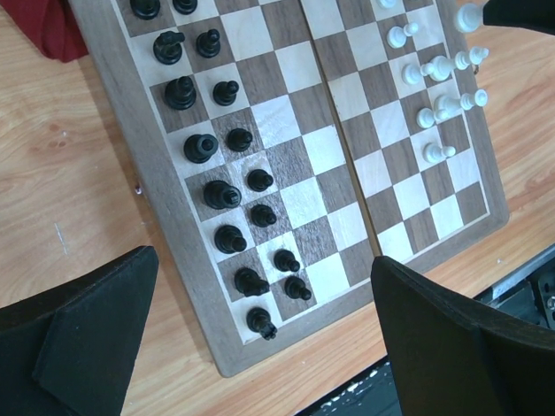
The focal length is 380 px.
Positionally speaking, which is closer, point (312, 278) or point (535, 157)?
point (312, 278)

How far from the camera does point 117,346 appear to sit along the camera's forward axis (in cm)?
11.0

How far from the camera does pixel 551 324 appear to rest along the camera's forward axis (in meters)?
0.416

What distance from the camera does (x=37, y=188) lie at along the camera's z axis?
0.240m

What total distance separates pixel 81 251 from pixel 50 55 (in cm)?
12.7

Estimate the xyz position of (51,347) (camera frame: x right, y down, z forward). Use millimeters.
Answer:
(-47, 29, 76)

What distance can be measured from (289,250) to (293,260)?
0.020 meters

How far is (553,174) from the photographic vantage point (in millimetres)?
415

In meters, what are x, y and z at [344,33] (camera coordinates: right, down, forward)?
(0.049, -0.129, 0.284)

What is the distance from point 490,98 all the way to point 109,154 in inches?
13.75

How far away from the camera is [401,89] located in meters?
0.306

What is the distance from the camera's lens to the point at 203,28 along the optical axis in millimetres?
246

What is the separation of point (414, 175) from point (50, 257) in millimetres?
276

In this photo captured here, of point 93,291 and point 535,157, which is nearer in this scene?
point 93,291

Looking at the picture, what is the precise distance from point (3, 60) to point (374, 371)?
0.371 meters

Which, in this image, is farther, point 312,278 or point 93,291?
point 312,278

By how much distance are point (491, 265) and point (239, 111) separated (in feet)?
0.989

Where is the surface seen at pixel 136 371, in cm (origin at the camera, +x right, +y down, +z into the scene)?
(-10.2, 11.8, 26.9)

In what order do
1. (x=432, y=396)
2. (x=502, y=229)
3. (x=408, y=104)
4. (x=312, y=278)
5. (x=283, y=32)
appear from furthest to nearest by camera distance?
(x=502, y=229), (x=408, y=104), (x=312, y=278), (x=283, y=32), (x=432, y=396)

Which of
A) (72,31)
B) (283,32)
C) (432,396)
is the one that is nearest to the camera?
(432,396)

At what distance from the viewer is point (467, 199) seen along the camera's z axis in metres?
0.338

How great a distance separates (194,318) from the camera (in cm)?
28.2

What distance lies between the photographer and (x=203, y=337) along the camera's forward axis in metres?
0.286
